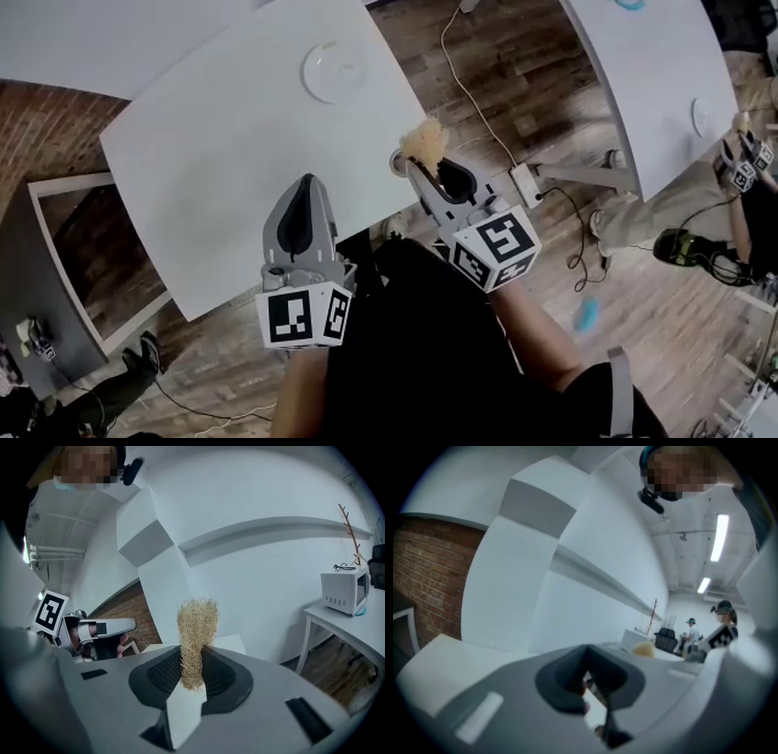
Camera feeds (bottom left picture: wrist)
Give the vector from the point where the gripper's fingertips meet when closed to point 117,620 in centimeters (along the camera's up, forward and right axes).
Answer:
(1.7, 2.6, -12.8)

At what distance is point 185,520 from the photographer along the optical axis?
20.78 inches

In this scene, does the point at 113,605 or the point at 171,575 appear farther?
the point at 113,605

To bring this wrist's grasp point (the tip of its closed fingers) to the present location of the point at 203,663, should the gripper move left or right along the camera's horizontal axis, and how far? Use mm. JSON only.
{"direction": "right", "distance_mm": 19}

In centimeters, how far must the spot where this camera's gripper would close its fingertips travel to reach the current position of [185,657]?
2.2

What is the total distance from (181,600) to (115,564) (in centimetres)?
93.1

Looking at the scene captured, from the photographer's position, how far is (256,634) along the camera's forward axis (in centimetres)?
67.1

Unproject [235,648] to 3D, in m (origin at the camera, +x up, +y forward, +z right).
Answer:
(-0.254, 0.426, 0.229)

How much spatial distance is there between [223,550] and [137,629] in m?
1.32

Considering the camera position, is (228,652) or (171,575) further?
(171,575)

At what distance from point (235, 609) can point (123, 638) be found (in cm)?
72.1

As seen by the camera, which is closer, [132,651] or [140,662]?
[140,662]

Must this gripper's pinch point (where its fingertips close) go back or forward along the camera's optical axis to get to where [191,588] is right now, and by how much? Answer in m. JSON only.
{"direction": "forward", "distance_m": 0.512}

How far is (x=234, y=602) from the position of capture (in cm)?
68.3

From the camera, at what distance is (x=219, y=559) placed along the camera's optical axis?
657 mm

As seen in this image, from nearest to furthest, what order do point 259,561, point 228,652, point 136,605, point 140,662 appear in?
point 140,662
point 228,652
point 259,561
point 136,605

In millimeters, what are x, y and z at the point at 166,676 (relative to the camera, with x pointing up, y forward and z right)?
(-66, 64, -23)

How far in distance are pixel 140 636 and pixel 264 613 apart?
1.41m

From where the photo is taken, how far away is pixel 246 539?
56.8 cm

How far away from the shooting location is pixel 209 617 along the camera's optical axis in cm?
9.6

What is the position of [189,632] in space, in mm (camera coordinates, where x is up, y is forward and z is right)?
(-33, 90, -4)

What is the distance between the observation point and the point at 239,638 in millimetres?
494

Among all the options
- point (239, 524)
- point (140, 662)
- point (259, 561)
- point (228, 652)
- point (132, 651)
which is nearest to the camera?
point (140, 662)

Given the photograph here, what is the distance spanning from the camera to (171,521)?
0.55 meters

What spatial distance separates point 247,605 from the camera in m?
0.66

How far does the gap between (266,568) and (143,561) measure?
96.0 centimetres

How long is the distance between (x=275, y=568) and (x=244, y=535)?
35.3cm
